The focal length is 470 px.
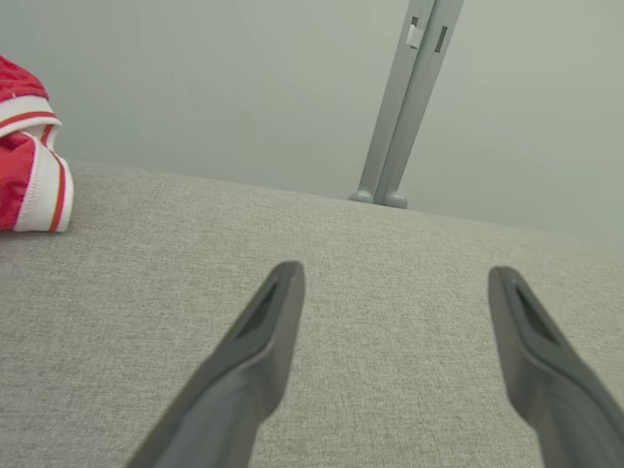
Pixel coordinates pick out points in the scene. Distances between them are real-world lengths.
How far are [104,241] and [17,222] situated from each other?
41 millimetres

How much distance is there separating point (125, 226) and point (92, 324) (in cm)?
8.4

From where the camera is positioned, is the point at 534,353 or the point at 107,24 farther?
the point at 107,24

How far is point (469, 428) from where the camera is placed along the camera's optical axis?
8.06 inches

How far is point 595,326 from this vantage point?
299 millimetres

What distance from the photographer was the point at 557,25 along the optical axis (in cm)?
59.7

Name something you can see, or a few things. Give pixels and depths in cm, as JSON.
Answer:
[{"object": "grey post", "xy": [420, 63], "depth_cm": 61.7}]

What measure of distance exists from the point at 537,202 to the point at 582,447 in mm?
781

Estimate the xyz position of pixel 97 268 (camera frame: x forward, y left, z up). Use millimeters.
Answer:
(251, 108, -18)

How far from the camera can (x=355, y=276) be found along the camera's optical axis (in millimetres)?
291

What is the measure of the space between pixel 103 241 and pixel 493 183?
0.62 m

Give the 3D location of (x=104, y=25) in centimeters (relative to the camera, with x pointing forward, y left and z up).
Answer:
(50.8, 20.8, 21.2)

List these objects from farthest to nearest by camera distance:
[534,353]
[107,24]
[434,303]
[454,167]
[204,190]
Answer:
[454,167] → [107,24] → [204,190] → [434,303] → [534,353]

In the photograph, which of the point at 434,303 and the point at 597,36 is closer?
the point at 434,303

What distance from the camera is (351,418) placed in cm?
20.0

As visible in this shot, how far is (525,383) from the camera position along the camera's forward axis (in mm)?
81

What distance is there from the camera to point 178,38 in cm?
53.2

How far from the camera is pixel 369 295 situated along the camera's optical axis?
276 mm
